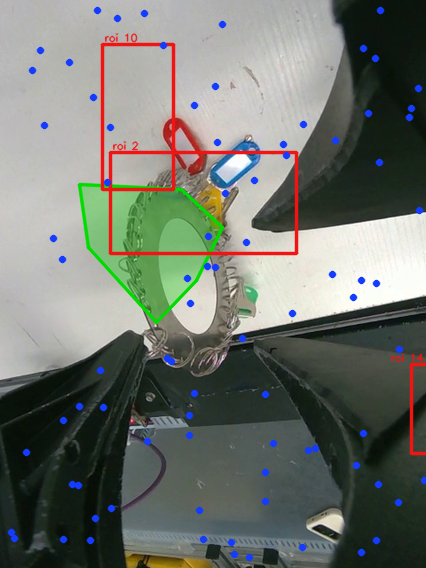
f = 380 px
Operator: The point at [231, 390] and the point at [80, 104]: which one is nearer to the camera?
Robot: The point at [80, 104]
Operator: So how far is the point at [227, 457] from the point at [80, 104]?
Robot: 0.511 m
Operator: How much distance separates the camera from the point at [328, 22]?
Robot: 0.255 m
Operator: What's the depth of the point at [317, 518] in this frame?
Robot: 0.610 m
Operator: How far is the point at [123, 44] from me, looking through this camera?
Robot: 0.292 m
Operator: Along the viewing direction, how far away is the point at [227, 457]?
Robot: 0.585 m
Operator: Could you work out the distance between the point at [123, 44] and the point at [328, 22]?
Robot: 0.152 m
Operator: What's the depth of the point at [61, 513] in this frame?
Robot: 0.137 m
